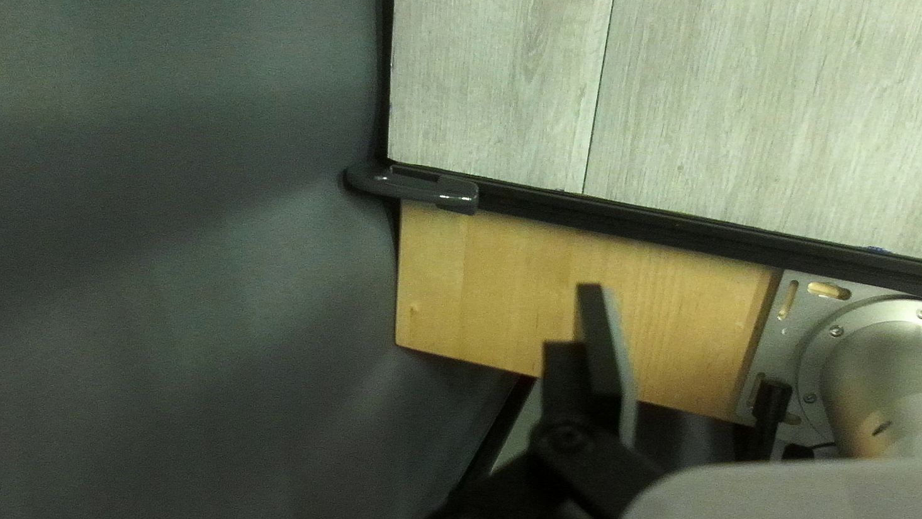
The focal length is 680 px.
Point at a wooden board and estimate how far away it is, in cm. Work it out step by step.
Location: (493, 268)
Edges: (399, 270), (754, 345)
Apparent span = sqrt((754 - 399)^2 + (345 - 270)^2) = 363 px
Real span ≈ 29.0 cm
Depth = focal length * real span / apparent span = 680 * 29.0 / 363 = 54.3 cm
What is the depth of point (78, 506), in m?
0.333
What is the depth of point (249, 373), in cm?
43.3
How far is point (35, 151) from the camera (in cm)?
28.8
